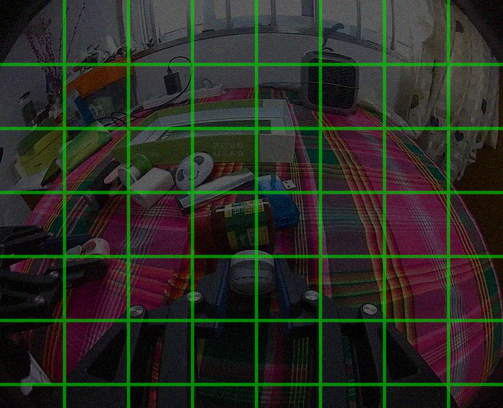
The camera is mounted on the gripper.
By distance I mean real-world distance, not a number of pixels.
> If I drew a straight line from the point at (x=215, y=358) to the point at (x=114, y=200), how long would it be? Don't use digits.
twenty centimetres
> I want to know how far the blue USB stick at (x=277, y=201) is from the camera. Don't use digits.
fifteen centimetres
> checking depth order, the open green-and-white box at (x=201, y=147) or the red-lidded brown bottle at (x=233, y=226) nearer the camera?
the red-lidded brown bottle
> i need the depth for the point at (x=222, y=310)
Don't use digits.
eight centimetres
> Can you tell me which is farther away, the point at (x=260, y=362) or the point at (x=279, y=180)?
the point at (x=279, y=180)
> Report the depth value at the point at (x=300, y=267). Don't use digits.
thirteen centimetres
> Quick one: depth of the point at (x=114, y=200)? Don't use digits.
nineteen centimetres
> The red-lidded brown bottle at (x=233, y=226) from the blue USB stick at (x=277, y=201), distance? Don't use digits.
five centimetres
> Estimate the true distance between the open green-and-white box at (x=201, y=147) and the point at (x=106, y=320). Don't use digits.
nineteen centimetres
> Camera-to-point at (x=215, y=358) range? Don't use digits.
nine centimetres
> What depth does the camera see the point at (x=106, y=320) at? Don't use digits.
ten centimetres
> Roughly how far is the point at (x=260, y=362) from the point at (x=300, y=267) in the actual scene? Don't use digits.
seven centimetres
